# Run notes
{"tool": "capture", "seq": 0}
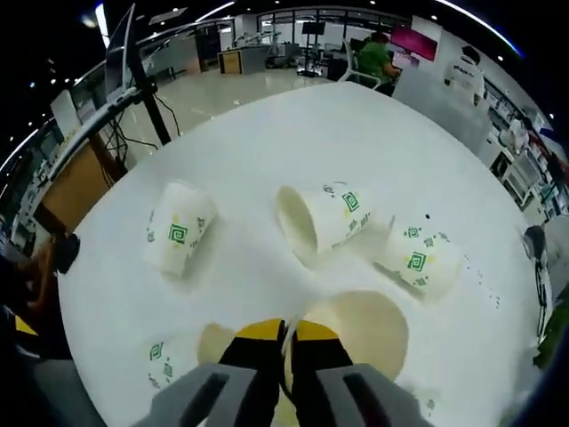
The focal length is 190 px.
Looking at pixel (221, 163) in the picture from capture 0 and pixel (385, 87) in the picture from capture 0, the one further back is pixel (385, 87) in the picture from capture 0.
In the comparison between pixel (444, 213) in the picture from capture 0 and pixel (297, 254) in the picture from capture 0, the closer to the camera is pixel (297, 254) in the picture from capture 0.
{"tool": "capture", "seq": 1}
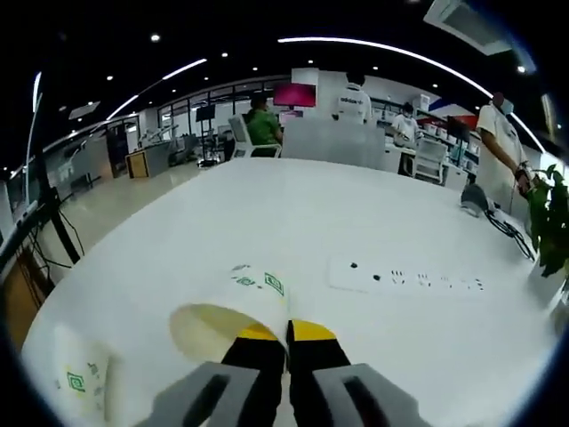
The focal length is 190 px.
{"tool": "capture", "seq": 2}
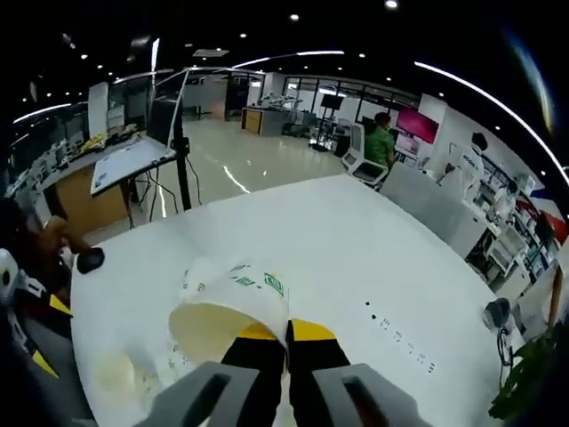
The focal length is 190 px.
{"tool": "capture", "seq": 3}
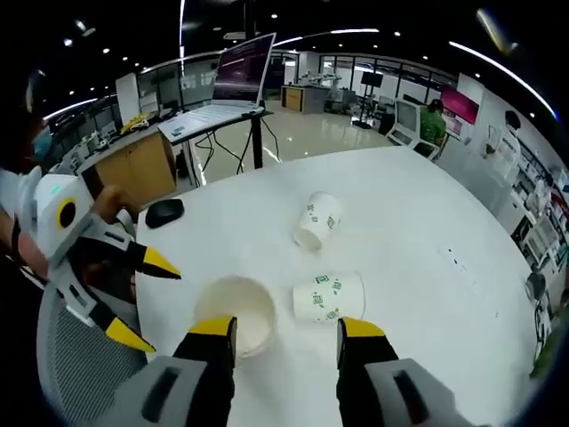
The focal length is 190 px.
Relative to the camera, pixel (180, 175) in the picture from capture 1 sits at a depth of 331.1 cm.
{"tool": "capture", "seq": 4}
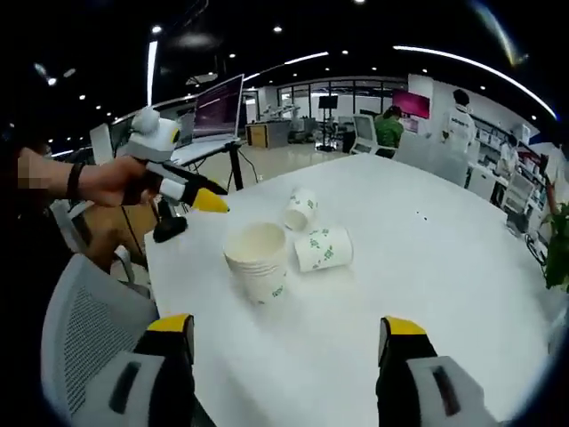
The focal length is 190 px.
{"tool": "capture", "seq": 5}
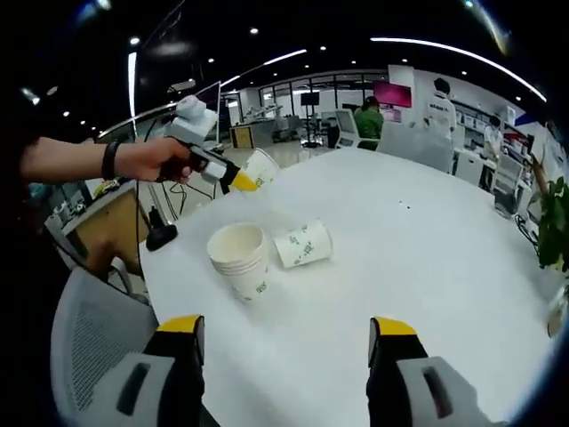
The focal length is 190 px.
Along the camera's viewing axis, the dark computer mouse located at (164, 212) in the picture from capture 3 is 34.1 cm out.
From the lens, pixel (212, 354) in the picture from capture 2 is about 9.1 cm away.
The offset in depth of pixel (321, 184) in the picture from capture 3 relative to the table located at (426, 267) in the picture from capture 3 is 16.8 cm.
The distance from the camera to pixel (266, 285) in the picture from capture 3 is 26.5 cm.
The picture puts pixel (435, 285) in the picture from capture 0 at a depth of 13.4 cm.
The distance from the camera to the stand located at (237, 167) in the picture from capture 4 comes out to 76.6 cm.
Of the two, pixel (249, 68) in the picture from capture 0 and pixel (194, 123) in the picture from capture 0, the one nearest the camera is pixel (194, 123) in the picture from capture 0.
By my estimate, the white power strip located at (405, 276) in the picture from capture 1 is 20.7 cm from the camera.
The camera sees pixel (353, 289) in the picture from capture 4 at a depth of 26.1 cm.
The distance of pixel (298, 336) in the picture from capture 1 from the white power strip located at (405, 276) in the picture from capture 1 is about 19.4 cm.
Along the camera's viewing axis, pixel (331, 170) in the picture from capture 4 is 71.5 cm out.
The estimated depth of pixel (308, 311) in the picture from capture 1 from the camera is 17.4 cm.
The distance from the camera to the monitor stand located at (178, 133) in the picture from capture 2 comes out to 48.9 cm.
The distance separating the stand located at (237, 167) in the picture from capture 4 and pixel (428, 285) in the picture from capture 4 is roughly 78.5 cm.
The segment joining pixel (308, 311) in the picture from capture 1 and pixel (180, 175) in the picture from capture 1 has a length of 399.0 cm.
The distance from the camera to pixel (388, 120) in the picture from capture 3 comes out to 286.5 cm.
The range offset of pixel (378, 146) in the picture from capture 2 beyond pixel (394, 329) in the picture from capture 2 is 131.5 cm.
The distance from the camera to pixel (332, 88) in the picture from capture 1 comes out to 321.2 cm.
